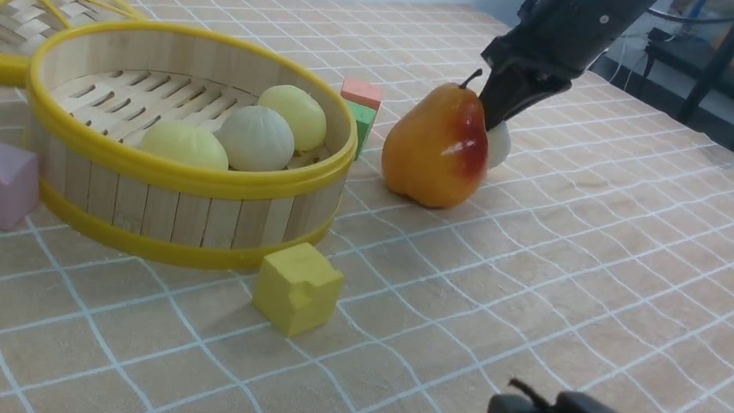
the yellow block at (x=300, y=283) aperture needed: 5.3 cm
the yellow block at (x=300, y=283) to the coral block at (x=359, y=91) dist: 28.7 cm
